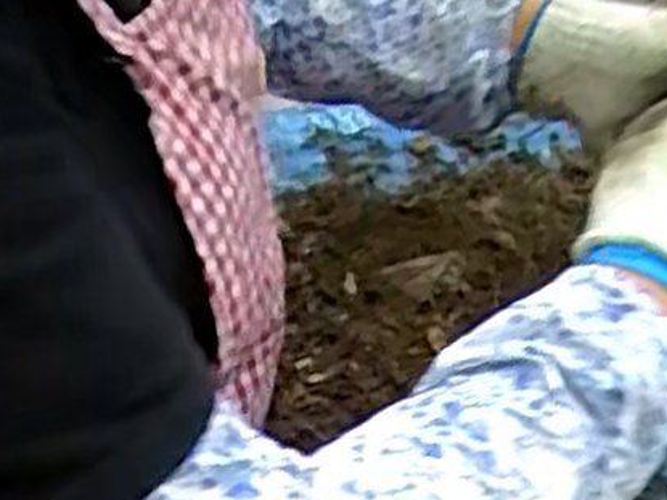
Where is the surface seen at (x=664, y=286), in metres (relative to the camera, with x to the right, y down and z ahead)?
(0.126, 0.014, 0.462)

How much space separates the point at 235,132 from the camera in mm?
476

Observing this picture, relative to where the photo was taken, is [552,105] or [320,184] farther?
[320,184]

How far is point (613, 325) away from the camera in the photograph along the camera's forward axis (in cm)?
44.2

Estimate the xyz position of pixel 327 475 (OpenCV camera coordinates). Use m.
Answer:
(-0.002, 0.072, 0.387)

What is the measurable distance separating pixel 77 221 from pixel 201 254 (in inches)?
4.52

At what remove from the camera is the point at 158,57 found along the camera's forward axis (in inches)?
16.90

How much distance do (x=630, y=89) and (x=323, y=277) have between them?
0.772 ft

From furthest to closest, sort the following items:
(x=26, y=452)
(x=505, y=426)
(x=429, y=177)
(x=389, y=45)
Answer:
(x=429, y=177)
(x=389, y=45)
(x=505, y=426)
(x=26, y=452)

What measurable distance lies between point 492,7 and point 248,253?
22.0 cm

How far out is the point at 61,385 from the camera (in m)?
0.322

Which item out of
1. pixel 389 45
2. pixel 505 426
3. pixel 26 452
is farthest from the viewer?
pixel 389 45

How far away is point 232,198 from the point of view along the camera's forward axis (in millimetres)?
463

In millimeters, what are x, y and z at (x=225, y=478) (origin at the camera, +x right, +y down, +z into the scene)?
(-32, 67, 356)

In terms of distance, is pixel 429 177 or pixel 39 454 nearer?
pixel 39 454

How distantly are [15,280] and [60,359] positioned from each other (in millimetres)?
24

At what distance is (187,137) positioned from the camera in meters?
0.436

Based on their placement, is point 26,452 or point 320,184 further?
point 320,184

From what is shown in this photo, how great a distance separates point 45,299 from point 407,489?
13.7cm

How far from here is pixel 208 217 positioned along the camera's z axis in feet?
1.453

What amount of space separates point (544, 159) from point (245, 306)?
410 millimetres

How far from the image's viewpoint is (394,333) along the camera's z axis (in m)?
0.652

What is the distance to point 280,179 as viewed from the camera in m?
0.858
